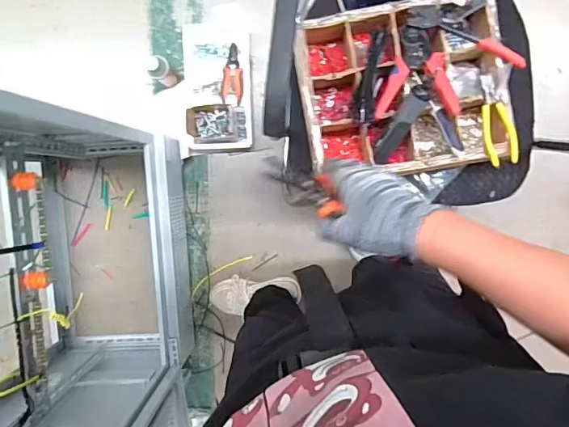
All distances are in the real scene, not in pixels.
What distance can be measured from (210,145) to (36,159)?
1.574 ft

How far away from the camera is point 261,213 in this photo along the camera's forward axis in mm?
1284

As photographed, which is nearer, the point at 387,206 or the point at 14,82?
the point at 387,206

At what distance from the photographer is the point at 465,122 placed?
0.82 meters

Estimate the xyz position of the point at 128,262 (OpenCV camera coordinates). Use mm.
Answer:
(-445, 140, 1305)

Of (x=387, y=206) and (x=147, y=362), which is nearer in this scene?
(x=387, y=206)

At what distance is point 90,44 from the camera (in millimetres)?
1267

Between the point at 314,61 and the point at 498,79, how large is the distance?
0.31 metres

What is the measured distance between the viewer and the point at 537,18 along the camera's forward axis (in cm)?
119.6

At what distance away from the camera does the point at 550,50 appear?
1.21 m

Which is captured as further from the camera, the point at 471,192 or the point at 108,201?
the point at 108,201

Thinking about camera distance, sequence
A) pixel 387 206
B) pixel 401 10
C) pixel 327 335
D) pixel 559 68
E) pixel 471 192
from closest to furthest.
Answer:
pixel 327 335
pixel 387 206
pixel 401 10
pixel 471 192
pixel 559 68

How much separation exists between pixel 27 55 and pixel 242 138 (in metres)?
0.64

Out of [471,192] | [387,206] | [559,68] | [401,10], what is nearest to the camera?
[387,206]

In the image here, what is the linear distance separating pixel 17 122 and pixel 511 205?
119.2 cm

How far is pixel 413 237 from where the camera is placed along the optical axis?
38.4cm

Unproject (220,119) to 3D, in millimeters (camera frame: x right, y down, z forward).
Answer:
(-168, -245, 1191)

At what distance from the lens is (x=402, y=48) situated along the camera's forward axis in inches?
29.54

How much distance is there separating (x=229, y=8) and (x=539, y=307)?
1.14m

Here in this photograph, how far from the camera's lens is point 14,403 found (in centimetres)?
86.0

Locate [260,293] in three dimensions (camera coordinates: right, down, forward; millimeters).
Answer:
(-59, 199, 1128)

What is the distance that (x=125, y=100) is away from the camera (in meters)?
1.26

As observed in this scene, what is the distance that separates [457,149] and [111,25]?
1.00 m
